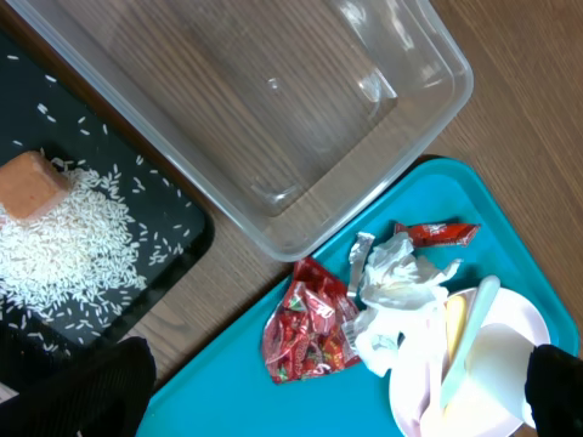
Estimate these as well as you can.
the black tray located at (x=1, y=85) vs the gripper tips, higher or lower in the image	higher
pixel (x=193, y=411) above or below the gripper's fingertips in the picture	below
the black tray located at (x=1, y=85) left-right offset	left: 24.0 centimeters
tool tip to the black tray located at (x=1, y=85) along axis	21.8 centimeters
